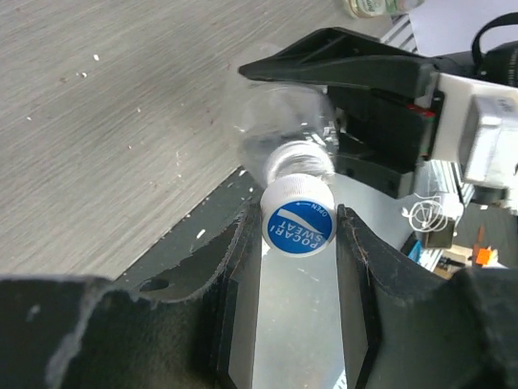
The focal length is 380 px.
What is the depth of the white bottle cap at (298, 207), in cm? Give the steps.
Actual size ≈ 3.2 cm
Edge pixels: (298, 173), (298, 256)
Size in the image = 256 - 173 = 83 px
Distance from the camera = focal length × actual size / size in the image = 380 × 3.2 / 83 = 14.7 cm
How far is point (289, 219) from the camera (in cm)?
13.6
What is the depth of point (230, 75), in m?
0.465
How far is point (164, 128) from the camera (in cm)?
40.9
